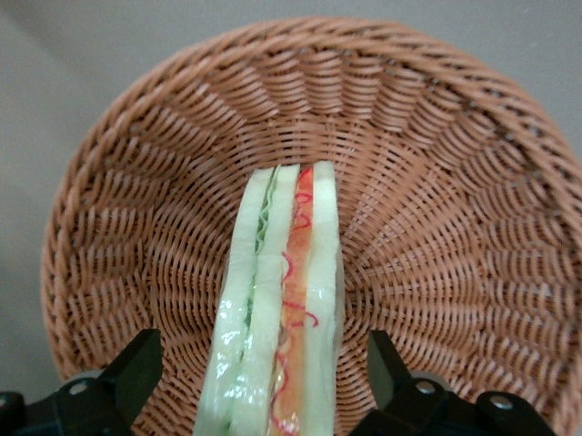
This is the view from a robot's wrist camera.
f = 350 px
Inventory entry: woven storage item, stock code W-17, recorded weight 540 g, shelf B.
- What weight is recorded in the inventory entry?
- 540 g
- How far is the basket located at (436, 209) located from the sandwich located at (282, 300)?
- Around 4.5 in.
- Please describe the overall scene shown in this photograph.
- A round, brown woven basket rests on a plain grey surface and is viewed from above. A sandwich in clear wrapping, with pale bread and red and green details, lies inside or above it. Two black gripper fingers are visible at the lower edge of the picture.
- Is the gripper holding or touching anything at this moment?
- No, the gripper's fingers are open and do not appear to be touching anything.
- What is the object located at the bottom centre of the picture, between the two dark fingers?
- A wrapped sandwich
